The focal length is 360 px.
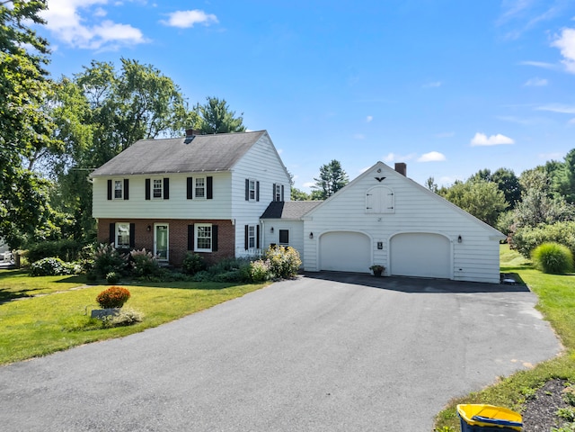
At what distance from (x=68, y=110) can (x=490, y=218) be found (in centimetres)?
4148

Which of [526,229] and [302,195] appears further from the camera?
[302,195]

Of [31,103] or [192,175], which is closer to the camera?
[31,103]

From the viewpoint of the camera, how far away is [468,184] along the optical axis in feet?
136

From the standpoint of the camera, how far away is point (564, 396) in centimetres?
579

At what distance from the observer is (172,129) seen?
3872 centimetres

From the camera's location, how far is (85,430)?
202 inches

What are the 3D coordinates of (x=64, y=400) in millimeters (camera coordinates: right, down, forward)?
(-3668, 3033, 5980)

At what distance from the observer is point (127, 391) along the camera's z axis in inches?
250

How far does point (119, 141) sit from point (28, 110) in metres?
21.9

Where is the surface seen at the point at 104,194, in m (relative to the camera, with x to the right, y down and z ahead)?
(-12.04, -1.39, 23.97)

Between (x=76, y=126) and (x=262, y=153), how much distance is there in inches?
656

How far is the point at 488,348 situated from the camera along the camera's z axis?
8.56 meters

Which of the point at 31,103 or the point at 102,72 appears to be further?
the point at 102,72

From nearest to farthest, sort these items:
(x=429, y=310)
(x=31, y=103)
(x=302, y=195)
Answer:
(x=429, y=310) < (x=31, y=103) < (x=302, y=195)

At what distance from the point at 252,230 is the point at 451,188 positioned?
89.0ft

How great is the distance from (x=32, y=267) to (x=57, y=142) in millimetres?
10752

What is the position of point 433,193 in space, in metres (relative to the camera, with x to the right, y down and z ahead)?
(7.47, -1.13, 18.62)

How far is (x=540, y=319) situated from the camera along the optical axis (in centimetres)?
1101

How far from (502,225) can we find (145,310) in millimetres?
30141

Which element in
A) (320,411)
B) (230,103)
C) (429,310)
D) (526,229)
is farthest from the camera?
(230,103)

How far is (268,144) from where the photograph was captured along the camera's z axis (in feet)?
80.9

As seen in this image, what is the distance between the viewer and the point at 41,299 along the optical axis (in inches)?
588
